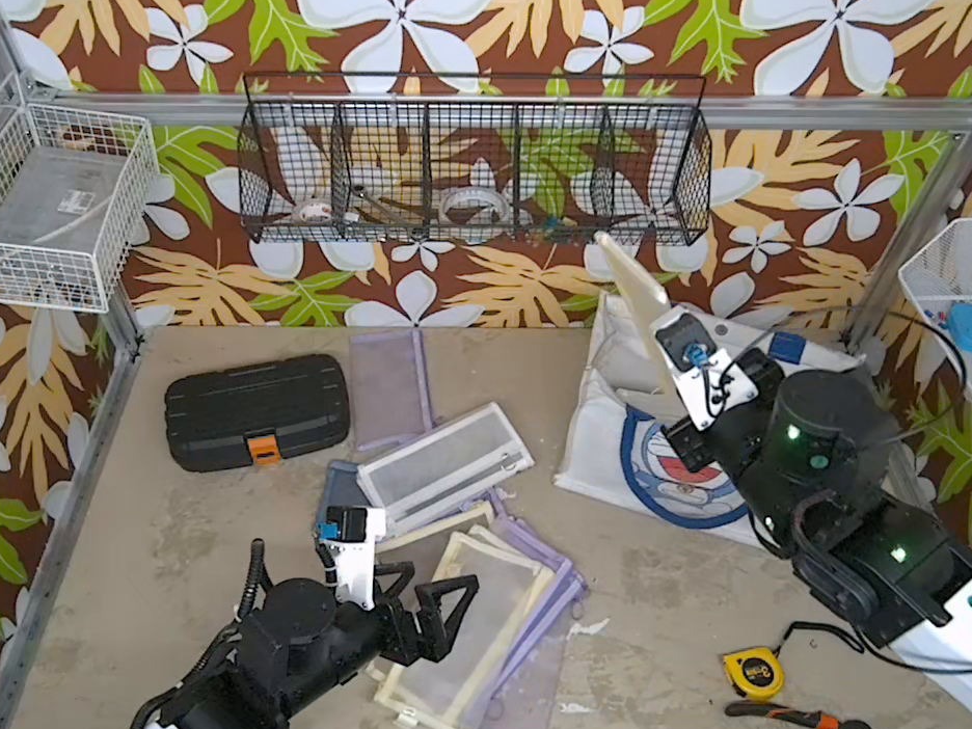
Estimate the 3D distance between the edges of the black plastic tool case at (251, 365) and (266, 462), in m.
0.152
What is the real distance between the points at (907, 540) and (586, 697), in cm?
48.4
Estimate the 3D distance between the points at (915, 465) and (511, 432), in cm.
61.7
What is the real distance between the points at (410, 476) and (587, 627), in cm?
29.8
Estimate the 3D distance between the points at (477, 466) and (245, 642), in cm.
50.6
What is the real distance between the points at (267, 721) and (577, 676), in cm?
41.9
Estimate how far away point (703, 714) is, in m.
0.860
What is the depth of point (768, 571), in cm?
97.6
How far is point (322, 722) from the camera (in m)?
0.857
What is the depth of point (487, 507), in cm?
100.7
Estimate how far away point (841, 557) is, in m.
0.486
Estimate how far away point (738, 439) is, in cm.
57.6
